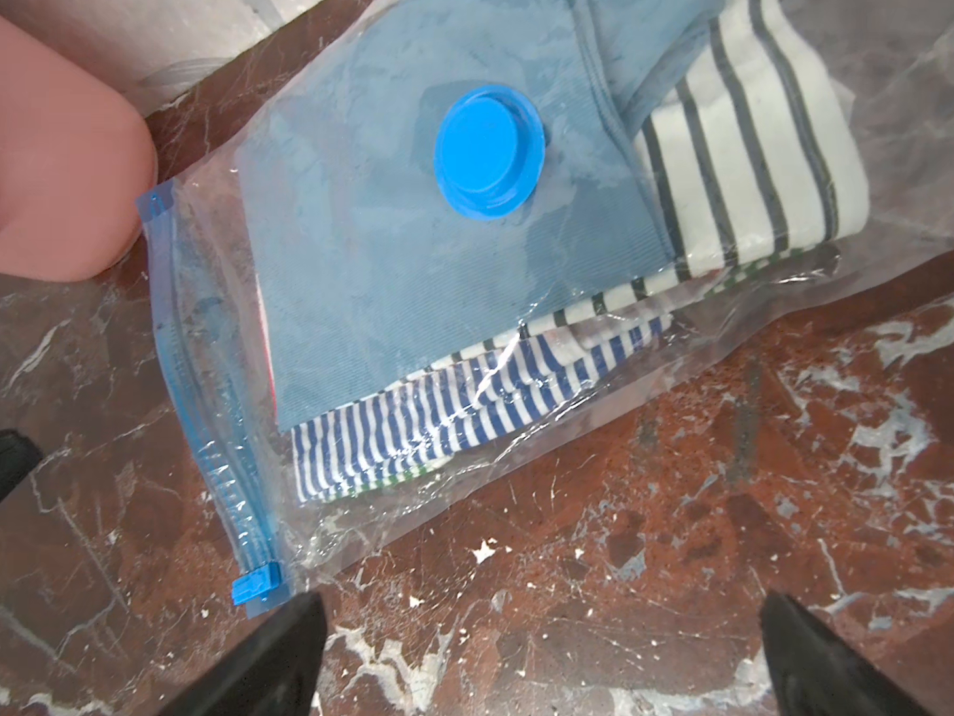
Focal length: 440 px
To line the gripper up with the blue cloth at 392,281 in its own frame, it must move 2 cm up.
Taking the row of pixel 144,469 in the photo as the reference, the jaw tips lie below it.
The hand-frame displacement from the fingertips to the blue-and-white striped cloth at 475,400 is 3 cm to the left, 3 cm down and 13 cm forward.
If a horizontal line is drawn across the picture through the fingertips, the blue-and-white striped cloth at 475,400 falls above it.
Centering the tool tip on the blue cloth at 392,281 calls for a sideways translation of 8 cm to the left.
